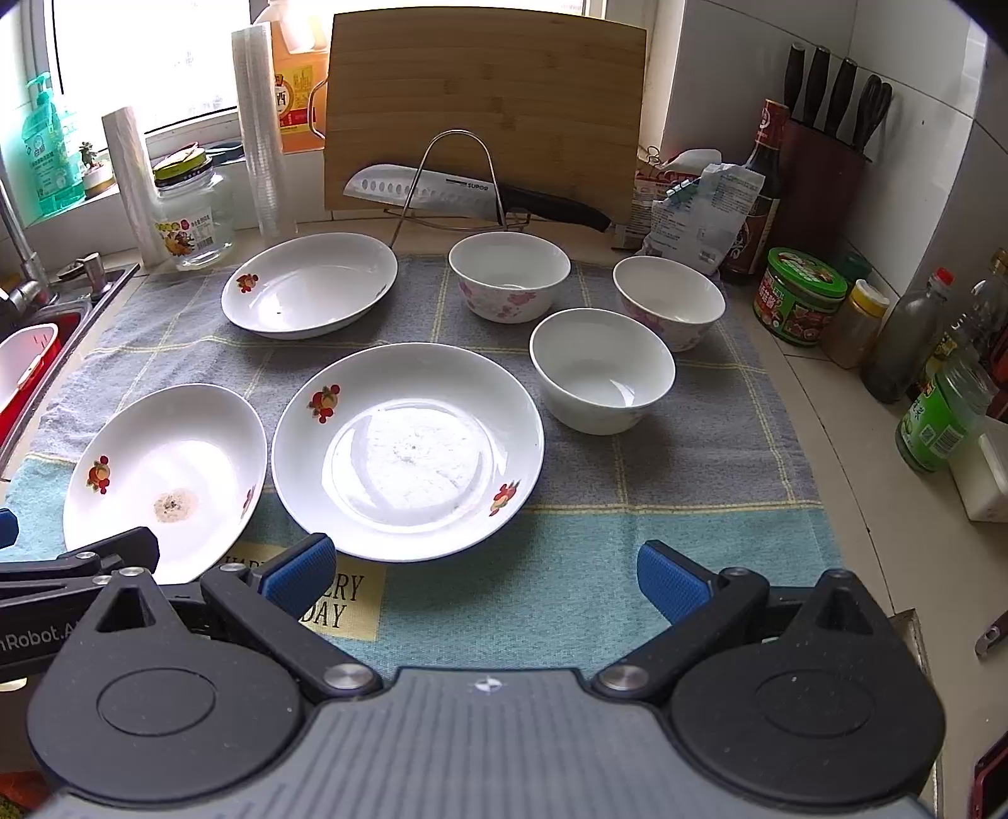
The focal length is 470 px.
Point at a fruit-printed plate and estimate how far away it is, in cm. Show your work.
Location: (407, 453)
Edges: (272, 452), (543, 452)
Size in pixels = 543 - 272 = 271 px
Physical size ~ 18.0 cm
Depth = focal length * physical size / size in pixels = 470 * 18.0 / 271 = 31.2 cm
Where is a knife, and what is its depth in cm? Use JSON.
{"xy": [376, 183], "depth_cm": 46.4}
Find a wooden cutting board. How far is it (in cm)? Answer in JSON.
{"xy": [551, 89], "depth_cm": 41.1}
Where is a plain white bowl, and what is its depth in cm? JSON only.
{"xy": [603, 368], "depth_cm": 37.7}
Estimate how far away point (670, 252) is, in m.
0.50
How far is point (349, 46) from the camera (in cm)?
37.6
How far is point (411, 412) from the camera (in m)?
0.35
